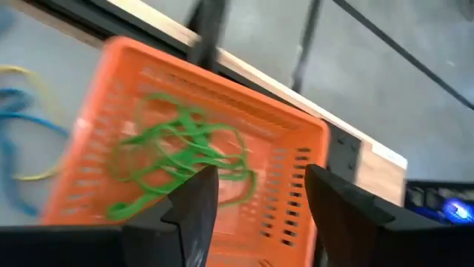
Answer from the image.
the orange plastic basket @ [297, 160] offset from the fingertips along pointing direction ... 7.7 centimeters
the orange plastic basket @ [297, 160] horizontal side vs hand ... right
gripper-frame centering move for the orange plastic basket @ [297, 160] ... 3.4 centimeters right, 3.3 centimeters down
